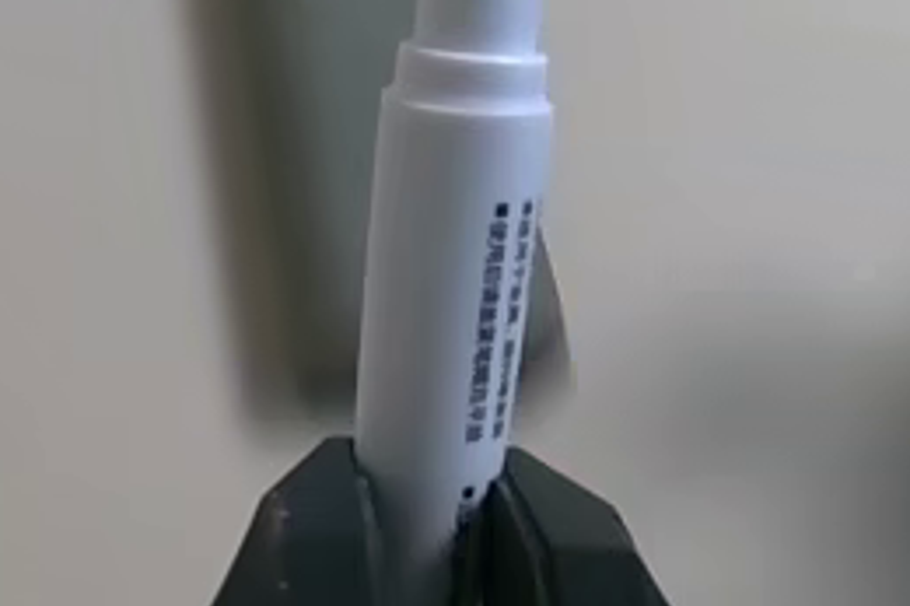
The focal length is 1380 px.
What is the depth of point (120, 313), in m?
0.322
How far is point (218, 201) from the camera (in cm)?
34.1
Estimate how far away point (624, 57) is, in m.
0.389
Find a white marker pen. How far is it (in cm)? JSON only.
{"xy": [463, 138], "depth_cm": 10.8}
